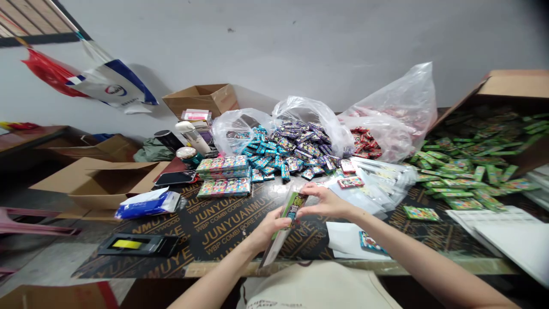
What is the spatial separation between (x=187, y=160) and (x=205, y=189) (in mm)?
200

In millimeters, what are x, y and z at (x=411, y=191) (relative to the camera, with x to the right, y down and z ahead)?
(515, 193, 519)

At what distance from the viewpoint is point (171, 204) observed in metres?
0.483

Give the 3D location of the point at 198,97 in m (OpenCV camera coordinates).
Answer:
(-0.409, -0.380, 0.693)

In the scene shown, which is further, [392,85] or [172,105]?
[172,105]

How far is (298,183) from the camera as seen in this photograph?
0.562 m

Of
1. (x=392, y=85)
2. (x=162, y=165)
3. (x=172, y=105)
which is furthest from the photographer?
(x=162, y=165)

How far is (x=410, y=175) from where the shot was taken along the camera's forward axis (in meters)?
0.528

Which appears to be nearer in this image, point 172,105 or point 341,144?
point 341,144

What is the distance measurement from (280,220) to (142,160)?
1640 millimetres

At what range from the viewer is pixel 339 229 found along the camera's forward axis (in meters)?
0.398

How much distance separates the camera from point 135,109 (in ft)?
3.686

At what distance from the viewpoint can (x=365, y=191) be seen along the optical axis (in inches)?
19.86

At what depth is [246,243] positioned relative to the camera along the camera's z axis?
0.261m

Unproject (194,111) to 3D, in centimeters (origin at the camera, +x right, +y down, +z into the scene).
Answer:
(-46.2, -31.2, 75.1)

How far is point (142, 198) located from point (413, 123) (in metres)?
1.189

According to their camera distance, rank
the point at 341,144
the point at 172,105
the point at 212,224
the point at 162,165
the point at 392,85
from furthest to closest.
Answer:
the point at 162,165
the point at 172,105
the point at 392,85
the point at 341,144
the point at 212,224

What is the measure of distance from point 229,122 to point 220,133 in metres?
0.084

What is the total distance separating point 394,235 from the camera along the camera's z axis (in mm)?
235

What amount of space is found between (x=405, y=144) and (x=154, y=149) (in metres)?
1.827

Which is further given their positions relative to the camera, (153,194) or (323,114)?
(323,114)

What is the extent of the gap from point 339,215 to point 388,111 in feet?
2.666

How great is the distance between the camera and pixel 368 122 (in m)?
0.559
